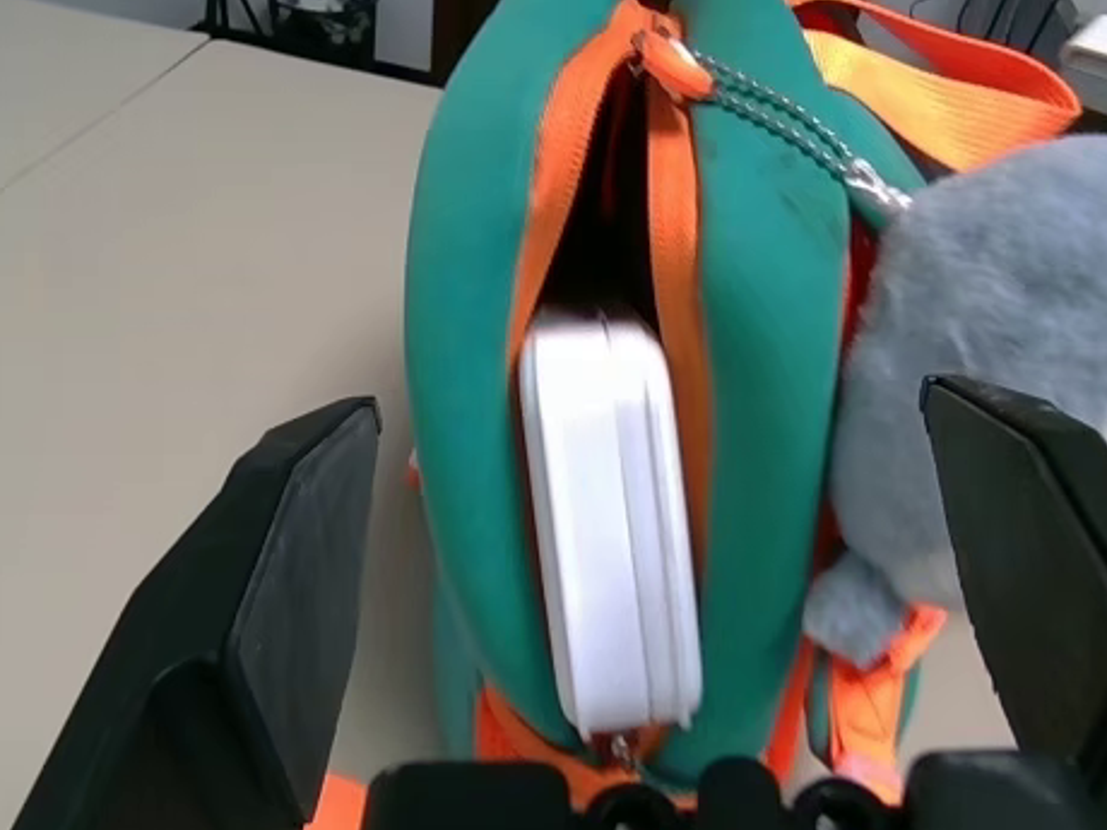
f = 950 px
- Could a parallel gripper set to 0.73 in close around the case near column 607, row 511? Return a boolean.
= False
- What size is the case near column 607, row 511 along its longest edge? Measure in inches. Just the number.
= 3.2
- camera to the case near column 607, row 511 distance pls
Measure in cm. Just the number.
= 18.0
